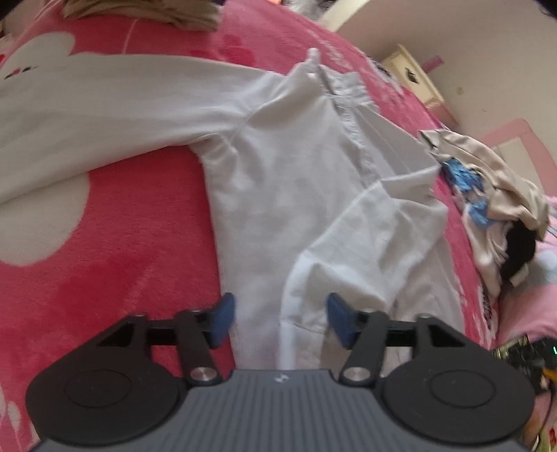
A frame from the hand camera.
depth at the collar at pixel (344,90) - 399 mm
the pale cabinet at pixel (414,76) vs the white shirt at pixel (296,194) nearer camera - the white shirt
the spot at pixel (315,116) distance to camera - 318 mm
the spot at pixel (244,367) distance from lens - 160 mm
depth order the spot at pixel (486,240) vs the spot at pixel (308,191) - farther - the spot at pixel (486,240)
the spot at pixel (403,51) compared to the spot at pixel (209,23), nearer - the spot at pixel (209,23)
